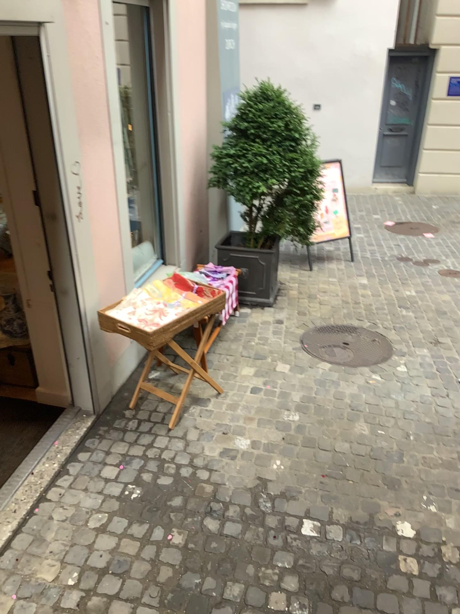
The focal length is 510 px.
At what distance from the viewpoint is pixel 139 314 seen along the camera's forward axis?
2996 mm

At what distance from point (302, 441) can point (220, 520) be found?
29.8 inches

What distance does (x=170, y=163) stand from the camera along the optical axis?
4059 mm

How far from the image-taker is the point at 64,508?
260 centimetres

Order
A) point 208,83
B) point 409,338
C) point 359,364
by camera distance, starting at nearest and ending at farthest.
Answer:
point 359,364, point 409,338, point 208,83

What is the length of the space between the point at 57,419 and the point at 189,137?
250 cm

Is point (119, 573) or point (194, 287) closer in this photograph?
point (119, 573)

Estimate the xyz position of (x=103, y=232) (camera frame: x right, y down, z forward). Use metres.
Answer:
(-0.72, -0.39, 2.93)

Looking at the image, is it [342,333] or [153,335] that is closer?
[153,335]

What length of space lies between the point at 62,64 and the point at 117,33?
21.8 inches

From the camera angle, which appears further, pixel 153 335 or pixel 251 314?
pixel 251 314

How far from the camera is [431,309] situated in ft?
16.0

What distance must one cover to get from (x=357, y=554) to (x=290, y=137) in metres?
3.23

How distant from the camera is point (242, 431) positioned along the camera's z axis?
124 inches

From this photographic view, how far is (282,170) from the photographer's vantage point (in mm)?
4242

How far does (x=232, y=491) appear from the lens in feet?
8.93

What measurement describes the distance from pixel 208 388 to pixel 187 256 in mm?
1489

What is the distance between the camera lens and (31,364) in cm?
351

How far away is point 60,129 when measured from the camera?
250 centimetres

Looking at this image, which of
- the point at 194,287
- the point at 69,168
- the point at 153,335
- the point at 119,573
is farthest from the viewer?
the point at 194,287

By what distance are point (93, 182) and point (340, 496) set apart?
213cm

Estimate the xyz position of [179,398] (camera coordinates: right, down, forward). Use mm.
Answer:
(-307, 609, 3188)

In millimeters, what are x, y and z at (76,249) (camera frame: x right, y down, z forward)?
(-833, -278, 2799)
